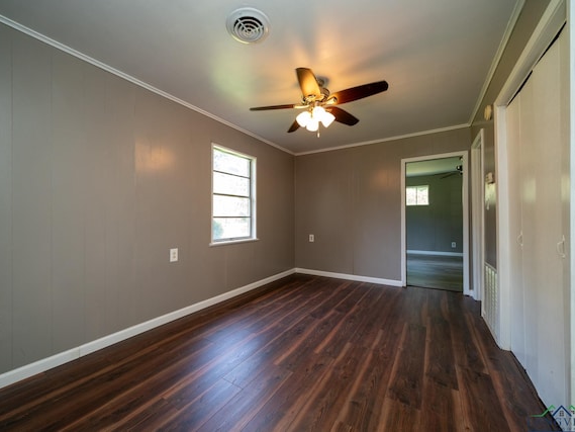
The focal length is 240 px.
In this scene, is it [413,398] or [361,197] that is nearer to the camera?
[413,398]

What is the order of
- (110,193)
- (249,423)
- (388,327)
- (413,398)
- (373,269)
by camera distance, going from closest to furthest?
(249,423), (413,398), (110,193), (388,327), (373,269)

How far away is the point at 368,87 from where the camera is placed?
6.36 feet

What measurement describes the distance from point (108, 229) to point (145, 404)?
147 centimetres

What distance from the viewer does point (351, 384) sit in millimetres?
1737

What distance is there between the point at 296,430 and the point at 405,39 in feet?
9.13

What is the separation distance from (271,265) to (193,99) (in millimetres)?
2959

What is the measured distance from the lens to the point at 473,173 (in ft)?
11.7

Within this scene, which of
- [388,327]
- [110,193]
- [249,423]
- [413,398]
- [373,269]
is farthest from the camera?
[373,269]

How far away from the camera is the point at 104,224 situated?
2.08 meters

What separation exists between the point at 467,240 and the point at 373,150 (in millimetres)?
2052

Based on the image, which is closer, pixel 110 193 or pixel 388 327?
pixel 110 193

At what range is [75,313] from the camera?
1.89 metres

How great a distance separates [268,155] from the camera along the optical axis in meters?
4.36

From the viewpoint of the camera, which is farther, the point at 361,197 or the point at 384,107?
the point at 361,197

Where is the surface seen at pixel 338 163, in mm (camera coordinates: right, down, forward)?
(971, -1037, 4747)

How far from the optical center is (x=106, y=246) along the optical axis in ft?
6.88

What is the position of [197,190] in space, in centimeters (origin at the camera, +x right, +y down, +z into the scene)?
(-117, -33, 298)

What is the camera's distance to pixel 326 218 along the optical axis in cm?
488

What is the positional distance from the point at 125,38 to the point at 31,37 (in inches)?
26.3

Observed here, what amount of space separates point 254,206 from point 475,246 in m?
3.28

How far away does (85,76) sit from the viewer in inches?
77.0

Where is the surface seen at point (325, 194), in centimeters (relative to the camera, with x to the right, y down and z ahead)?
(76, -43, 488)
